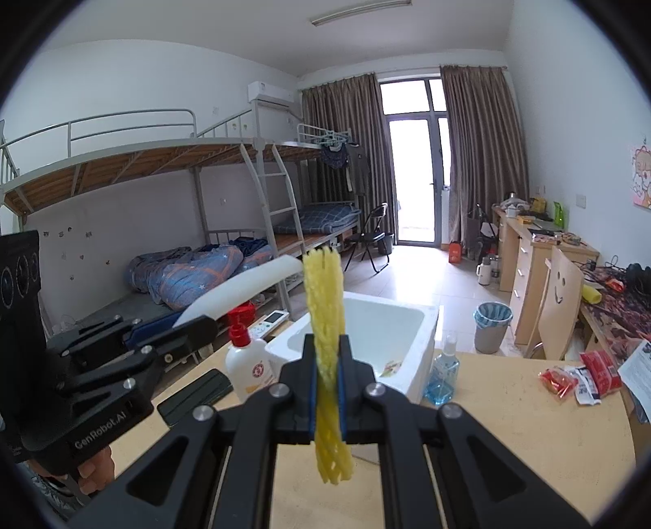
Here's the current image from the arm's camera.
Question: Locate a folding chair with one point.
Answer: (372, 236)

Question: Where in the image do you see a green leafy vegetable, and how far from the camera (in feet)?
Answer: No green leafy vegetable in view, so I can't say.

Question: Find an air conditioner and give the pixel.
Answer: (271, 92)

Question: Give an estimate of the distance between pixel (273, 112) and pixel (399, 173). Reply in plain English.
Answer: The distance separating pixel (273, 112) and pixel (399, 173) is roughly 6.9 feet.

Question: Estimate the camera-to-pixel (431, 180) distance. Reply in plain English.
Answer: The distance between the lens and pixel (431, 180) is 10.4 feet.

